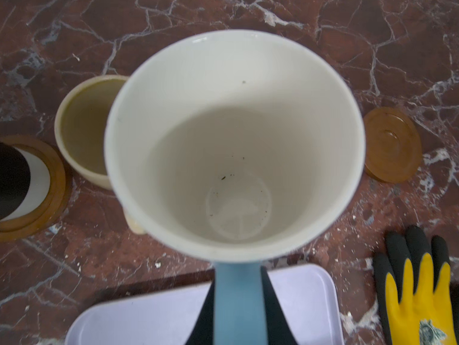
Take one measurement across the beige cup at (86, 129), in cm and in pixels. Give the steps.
True size ≈ 7.7 cm
Edge pixels: (80, 174), (94, 77)
Apparent size = √((94 - 80)² + (174 - 77)²) = 98 px
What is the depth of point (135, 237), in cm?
24.6
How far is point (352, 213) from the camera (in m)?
0.29
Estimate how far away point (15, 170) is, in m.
0.19
